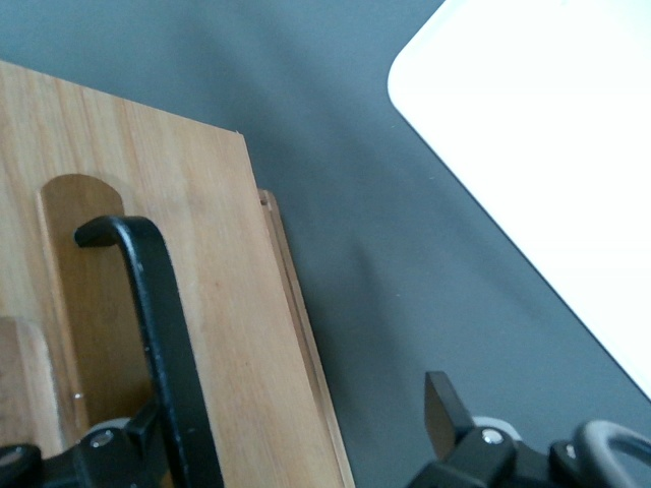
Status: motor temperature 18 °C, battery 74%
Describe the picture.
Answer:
A light wooden object with a curved black bar in front of it is at the left, a bright white panel with a rounded corner is at the upper right, and black parts with screws are along the bottom, against a grey-blue background.
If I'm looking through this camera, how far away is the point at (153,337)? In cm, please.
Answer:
approximately 11.8 cm
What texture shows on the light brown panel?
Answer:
wood grain
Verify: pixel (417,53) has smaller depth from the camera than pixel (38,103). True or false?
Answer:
false
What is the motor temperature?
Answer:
18 °C
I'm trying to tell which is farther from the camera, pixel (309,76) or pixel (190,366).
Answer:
pixel (309,76)
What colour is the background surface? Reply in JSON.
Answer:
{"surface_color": "grey-blue"}
